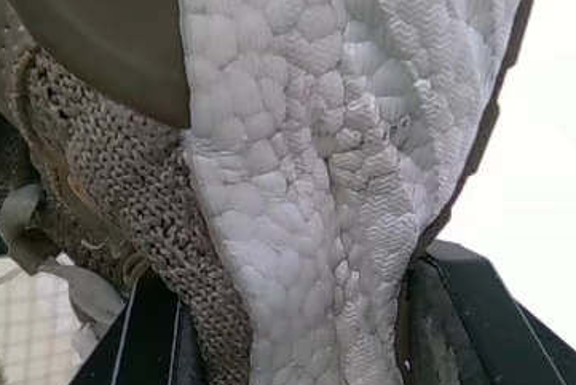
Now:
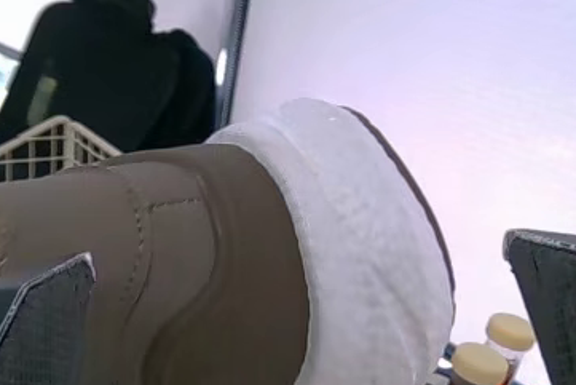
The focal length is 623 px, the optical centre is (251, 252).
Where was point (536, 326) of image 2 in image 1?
on the gripper
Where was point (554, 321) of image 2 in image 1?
on the gripper
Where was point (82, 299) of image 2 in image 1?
on the gripper
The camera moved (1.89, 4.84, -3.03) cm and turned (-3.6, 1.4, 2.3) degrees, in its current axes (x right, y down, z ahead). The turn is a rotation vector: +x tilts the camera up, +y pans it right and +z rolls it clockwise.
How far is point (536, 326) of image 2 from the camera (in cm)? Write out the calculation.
In image 1: it moves with the camera, so can't triangulate
Depth by eye ≈ 9.5 cm
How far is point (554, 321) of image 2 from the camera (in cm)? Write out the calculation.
In image 1: it moves with the camera, so can't triangulate
Depth by eye ≈ 8.9 cm
